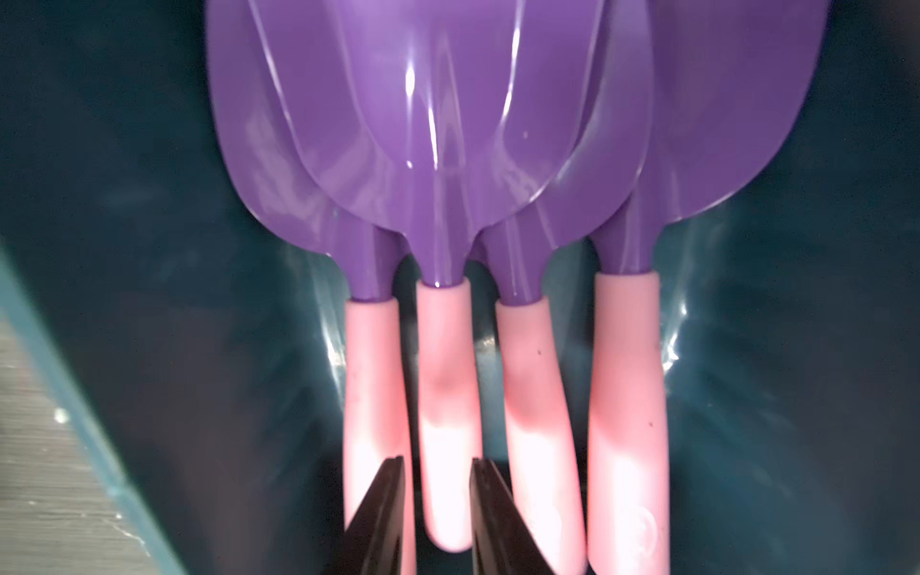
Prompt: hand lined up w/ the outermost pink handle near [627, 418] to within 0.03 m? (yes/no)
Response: no

